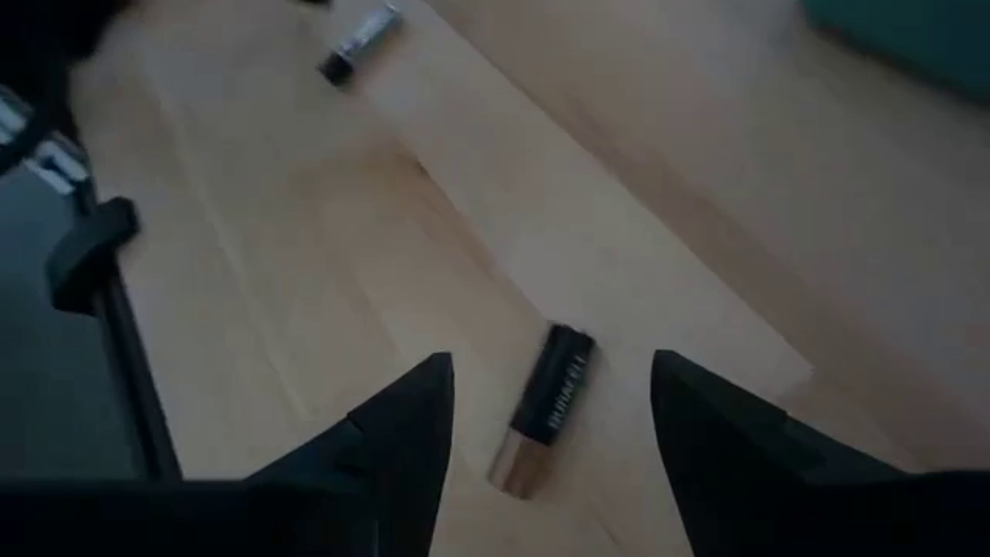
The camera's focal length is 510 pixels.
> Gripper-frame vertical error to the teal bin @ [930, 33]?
up: 6.9 cm
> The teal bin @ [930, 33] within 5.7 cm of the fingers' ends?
no
